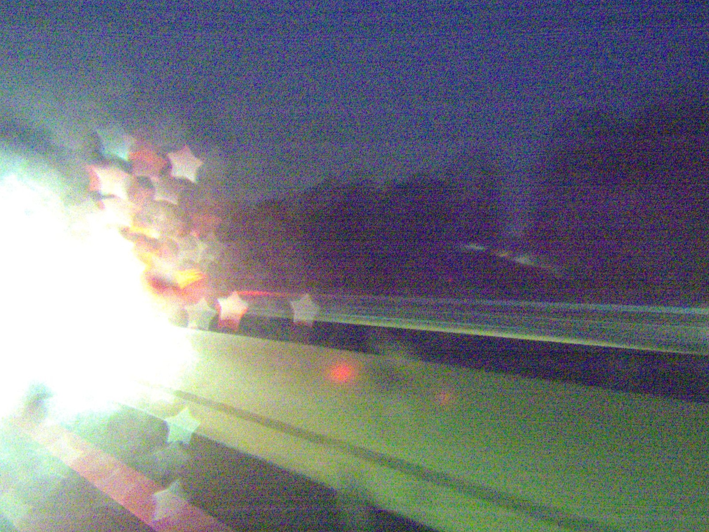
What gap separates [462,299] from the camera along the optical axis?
34492 mm

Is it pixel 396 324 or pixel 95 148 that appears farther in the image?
pixel 396 324

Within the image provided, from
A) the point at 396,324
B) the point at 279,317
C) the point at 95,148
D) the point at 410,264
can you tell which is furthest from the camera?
the point at 410,264

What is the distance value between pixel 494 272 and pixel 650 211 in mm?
11385

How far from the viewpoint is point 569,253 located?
113 ft

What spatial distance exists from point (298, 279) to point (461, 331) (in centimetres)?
4342

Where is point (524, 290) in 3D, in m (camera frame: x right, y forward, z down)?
(11.95, 32.65, 1.68)

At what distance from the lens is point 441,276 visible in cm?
3752

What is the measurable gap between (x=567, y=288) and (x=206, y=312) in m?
28.7

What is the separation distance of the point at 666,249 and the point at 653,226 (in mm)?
1920

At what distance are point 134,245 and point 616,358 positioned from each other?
13.5 feet

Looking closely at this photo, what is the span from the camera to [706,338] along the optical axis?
47.4 feet

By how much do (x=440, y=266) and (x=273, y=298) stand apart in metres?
16.2

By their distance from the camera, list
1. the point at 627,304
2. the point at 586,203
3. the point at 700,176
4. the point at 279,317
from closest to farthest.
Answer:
the point at 279,317 < the point at 627,304 < the point at 700,176 < the point at 586,203

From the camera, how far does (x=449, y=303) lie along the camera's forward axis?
31.6 meters

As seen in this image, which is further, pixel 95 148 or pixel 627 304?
pixel 627 304

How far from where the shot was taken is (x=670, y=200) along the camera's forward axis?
32.0m

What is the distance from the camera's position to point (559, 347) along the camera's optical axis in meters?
4.45

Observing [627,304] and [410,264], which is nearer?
[627,304]

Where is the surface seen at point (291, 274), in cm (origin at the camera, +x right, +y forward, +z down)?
(-709, 4945, 89)

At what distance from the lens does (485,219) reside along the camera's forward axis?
42.0m

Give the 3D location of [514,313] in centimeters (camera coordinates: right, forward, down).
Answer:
(985, 2858, 288)

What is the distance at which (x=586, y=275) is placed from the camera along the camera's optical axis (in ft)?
102
